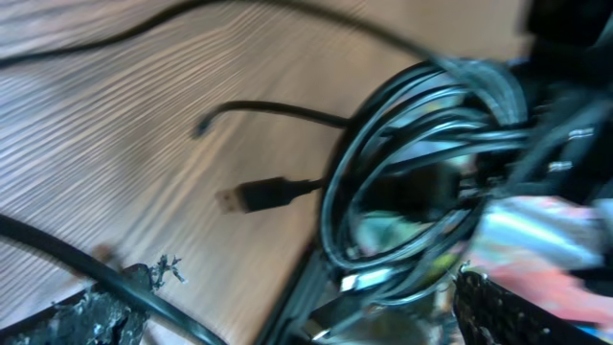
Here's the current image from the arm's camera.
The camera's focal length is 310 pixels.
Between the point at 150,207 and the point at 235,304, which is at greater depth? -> The point at 235,304 is deeper.
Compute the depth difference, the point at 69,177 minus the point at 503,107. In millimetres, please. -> About 51 mm further away.
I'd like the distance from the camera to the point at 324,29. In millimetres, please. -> Close to 427 mm.
